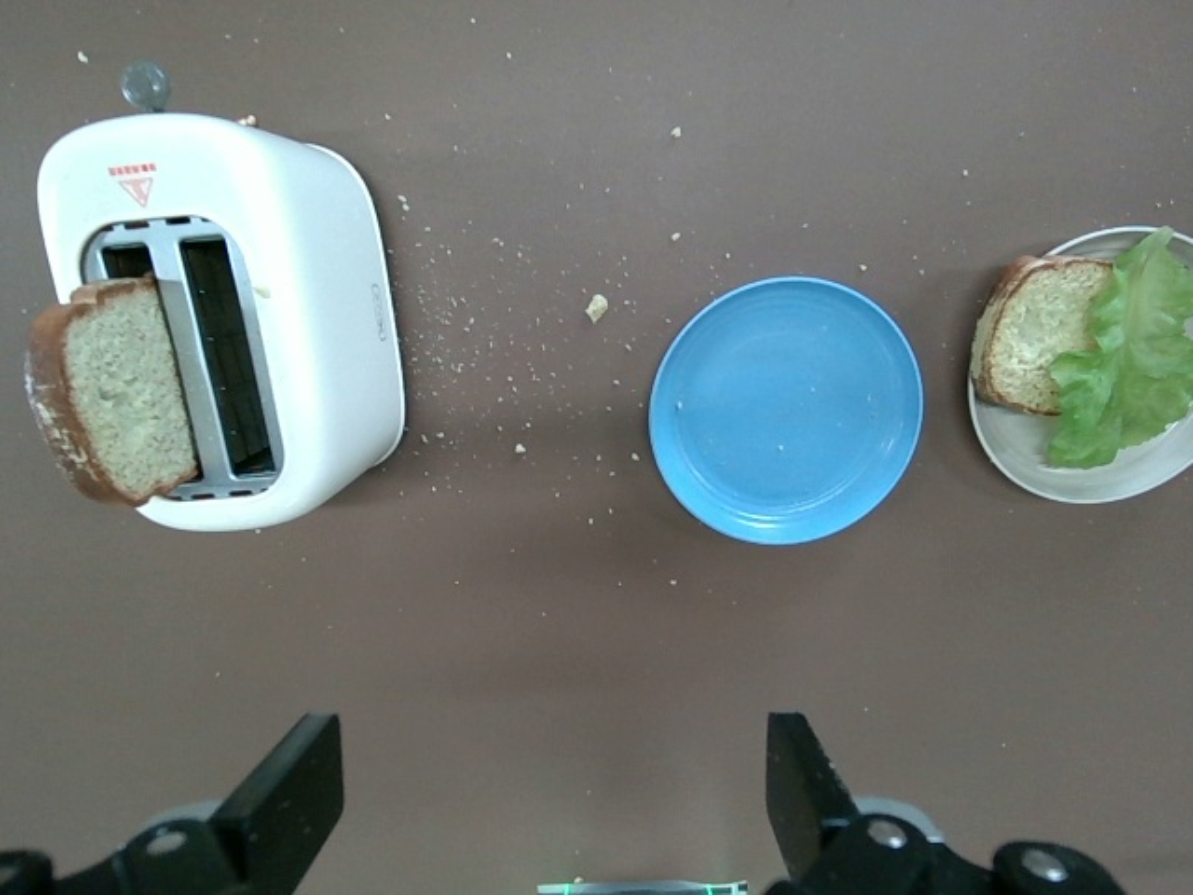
The blue plate measures 20 centimeters across.
The longest side of the slice located at <101, 364> is approximately 10 centimeters.
Side to side, the width of the slice located at <101, 364> is about 7 centimeters.
